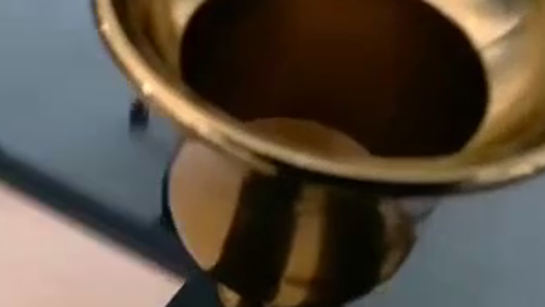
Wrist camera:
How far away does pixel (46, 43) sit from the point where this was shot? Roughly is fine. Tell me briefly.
Close to 1.72 metres.
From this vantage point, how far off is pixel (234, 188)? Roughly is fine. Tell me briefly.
0.07 metres, roughly.
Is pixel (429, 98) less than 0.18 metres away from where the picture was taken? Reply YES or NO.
YES
